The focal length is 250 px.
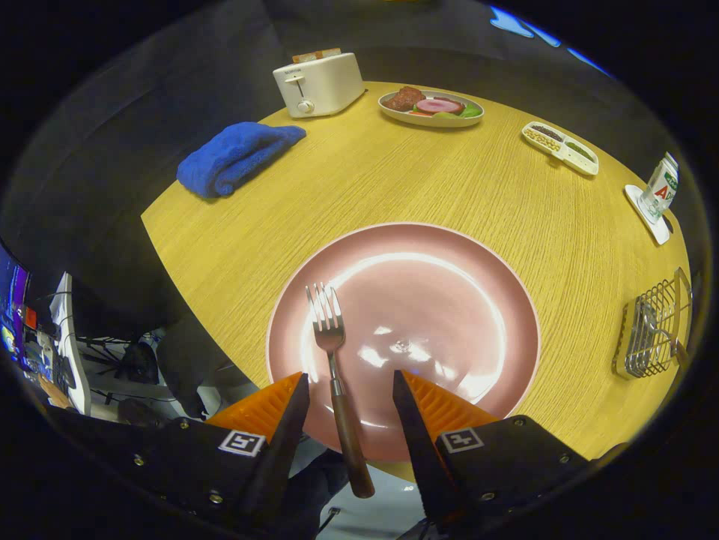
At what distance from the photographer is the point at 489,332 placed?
0.152 m

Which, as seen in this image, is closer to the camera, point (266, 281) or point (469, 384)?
point (469, 384)

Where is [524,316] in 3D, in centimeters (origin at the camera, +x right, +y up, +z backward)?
(11.6, -3.6, -14.1)

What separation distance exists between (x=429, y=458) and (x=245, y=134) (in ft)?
1.344

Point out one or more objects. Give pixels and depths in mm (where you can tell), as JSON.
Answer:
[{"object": "round wooden table", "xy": [392, 180], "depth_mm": 261}, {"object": "wire cutlery holder", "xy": [654, 330]}, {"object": "two-part condiment tray", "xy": [560, 148]}, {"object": "folded blue towel", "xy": [238, 157], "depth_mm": 268}, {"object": "pink plate", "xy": [459, 300], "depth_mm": 169}, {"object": "white toaster", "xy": [319, 84]}]

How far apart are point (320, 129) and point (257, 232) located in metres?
0.262

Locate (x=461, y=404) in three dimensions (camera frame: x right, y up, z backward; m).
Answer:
(0.049, -0.072, -0.092)

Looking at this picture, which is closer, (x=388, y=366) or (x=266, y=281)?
(x=388, y=366)

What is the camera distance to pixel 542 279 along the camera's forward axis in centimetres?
17.2

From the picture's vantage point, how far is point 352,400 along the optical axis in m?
0.147

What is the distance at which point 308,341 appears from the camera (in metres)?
0.170

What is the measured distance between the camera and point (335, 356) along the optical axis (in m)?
0.161

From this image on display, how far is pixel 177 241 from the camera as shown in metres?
0.267

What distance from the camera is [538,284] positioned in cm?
17.0

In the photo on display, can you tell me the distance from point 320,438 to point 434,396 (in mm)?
79

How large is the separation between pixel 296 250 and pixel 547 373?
0.249 meters

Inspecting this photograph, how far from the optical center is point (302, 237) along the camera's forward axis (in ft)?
0.762

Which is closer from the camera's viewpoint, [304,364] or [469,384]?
[469,384]
